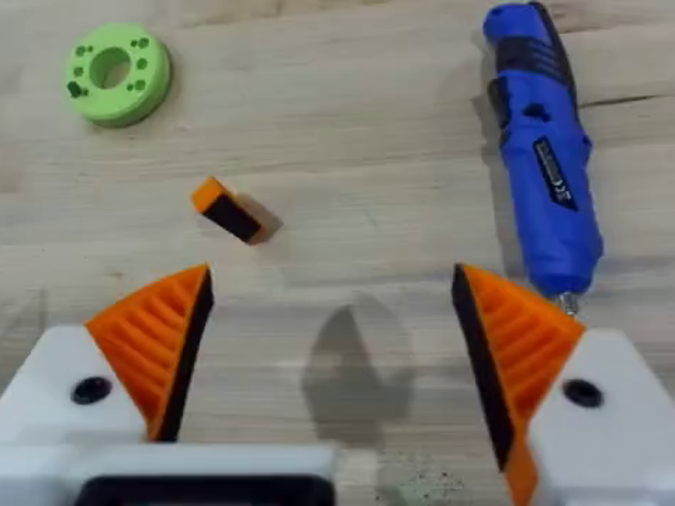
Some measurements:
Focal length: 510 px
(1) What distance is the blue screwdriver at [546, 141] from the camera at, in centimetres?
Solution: Somewhere near 32.4 cm.
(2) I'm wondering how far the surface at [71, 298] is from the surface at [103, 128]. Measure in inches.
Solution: Somewhere around 5.7 in.
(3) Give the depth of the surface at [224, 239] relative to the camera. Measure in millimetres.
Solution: Close to 390 mm.
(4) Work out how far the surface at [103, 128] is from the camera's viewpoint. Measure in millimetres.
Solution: Its depth is about 426 mm.
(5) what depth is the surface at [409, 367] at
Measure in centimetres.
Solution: 35.1 cm or so.
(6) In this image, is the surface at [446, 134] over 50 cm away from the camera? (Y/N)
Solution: N
